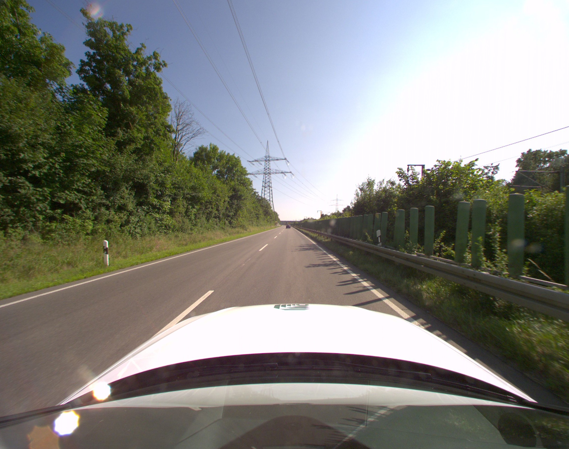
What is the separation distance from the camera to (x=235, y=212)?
36021 mm

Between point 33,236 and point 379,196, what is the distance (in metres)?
17.0

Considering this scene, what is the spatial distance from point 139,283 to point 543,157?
60889 millimetres

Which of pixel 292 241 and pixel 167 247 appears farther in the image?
pixel 292 241

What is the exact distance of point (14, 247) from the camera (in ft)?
25.3

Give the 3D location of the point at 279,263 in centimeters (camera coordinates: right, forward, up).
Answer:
(-37, 839, -156)

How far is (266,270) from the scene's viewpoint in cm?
723

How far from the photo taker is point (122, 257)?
10443mm

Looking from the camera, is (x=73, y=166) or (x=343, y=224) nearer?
(x=73, y=166)

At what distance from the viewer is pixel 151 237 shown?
1476 centimetres

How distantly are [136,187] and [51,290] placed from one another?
42.8ft

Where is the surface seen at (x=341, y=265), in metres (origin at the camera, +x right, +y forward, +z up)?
(1.96, 7.87, -1.54)

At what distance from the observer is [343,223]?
13850 mm

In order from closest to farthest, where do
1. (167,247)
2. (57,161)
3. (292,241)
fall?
(57,161)
(167,247)
(292,241)

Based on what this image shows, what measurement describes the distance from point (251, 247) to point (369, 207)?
882cm

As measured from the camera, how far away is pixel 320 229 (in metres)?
23.7

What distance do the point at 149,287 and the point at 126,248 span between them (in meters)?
7.61

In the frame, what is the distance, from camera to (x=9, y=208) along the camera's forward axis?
7832 millimetres

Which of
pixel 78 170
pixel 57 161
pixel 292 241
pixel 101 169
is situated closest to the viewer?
pixel 57 161

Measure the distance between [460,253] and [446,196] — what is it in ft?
16.9

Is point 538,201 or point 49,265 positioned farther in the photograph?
point 538,201

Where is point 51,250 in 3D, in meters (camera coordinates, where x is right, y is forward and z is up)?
(-7.83, 7.03, -0.91)

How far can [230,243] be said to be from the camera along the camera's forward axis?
1805cm
